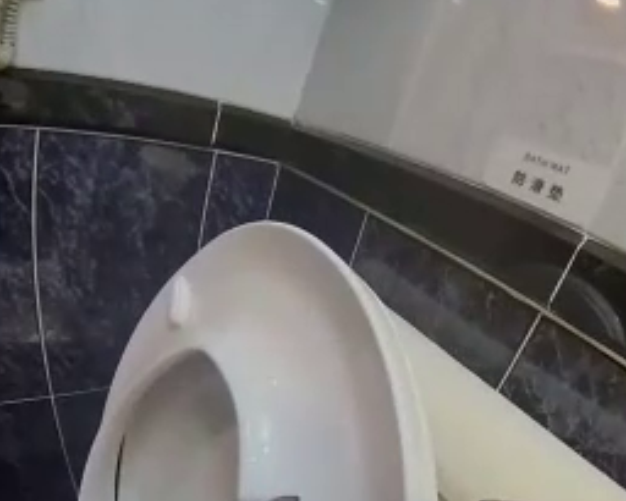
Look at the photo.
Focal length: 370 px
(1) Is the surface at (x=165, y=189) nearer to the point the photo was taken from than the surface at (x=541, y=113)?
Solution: No.
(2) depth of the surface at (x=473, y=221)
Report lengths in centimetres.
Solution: 30.9
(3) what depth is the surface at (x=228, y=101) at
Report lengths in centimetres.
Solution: 52.6
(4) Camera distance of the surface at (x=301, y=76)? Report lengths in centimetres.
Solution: 55.9
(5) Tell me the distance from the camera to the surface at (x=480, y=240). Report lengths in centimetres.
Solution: 30.1
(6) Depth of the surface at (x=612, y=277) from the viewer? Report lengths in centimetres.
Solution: 20.5
